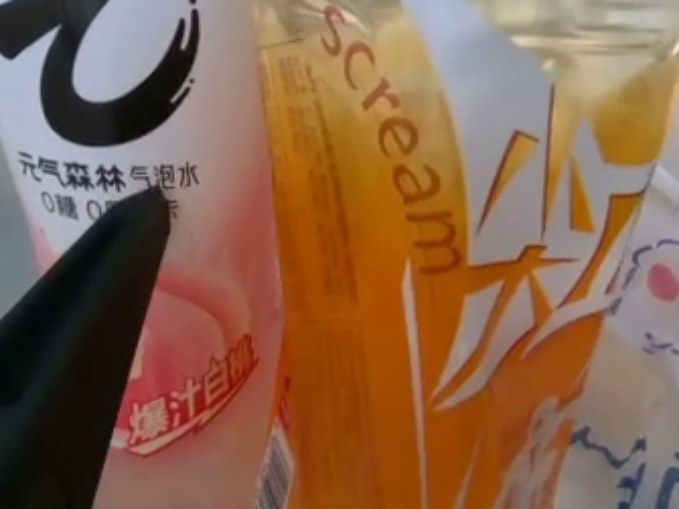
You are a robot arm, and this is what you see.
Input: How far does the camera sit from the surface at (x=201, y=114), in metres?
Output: 0.107 metres or so.
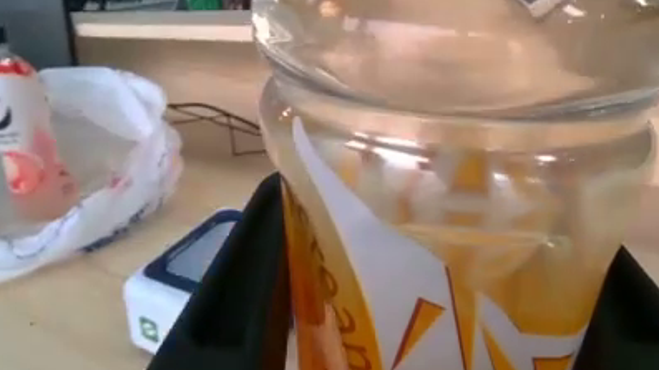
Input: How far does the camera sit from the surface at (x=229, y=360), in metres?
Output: 0.077 metres or so.
